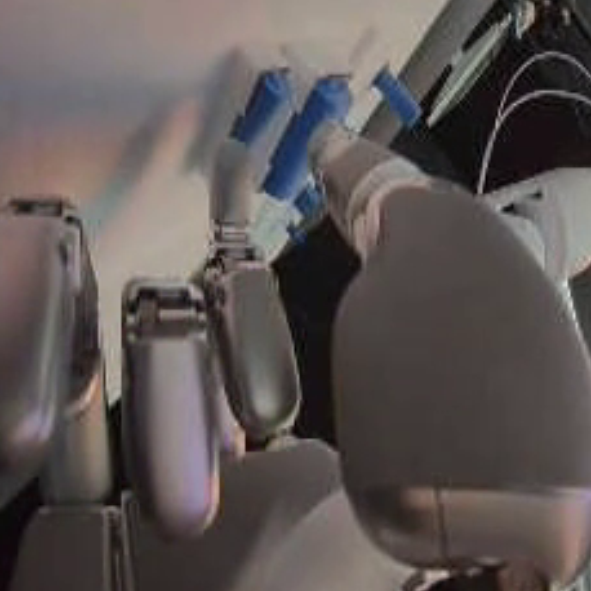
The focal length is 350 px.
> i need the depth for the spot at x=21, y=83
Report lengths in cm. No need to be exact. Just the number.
6
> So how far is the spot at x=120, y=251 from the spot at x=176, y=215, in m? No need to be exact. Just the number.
0.03
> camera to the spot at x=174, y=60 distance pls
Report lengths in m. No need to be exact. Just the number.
0.10
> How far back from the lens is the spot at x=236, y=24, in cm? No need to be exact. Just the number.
10
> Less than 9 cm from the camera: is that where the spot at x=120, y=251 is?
No.
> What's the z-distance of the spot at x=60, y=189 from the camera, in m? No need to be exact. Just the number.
0.09
